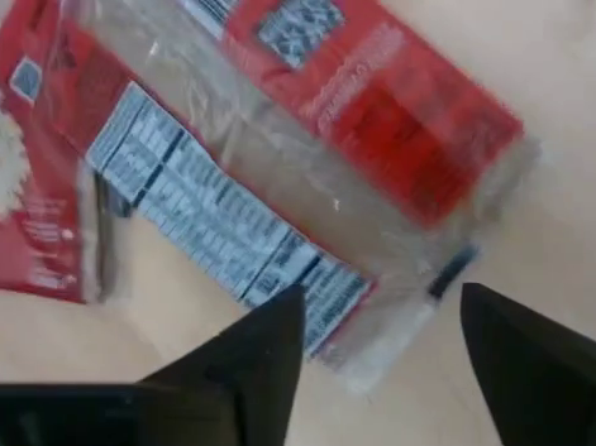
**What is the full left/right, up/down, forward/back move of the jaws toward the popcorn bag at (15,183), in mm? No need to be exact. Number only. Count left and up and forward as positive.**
(144, 15, 66)

